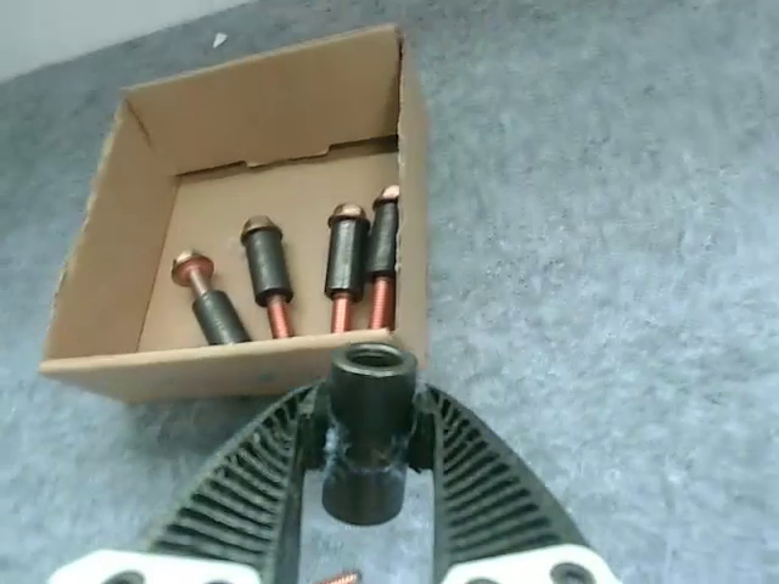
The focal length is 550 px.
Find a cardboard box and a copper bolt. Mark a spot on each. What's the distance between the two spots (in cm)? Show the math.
Cardboard box: pixel (285, 134), depth ~ 29.0 cm
Copper bolt: pixel (192, 268), depth ~ 27.1 cm
Gap across the image ~ 8.3 cm
Depth gap = 29.0 - 27.1 = 1.9 cm
Distance = sqrt(gap across the image**2 + depth gap**2) = sqrt(8.3**2 + 1.9**2) = 8.5 cm
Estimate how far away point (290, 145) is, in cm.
29.5
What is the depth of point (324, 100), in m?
0.274
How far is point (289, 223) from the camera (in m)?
0.286
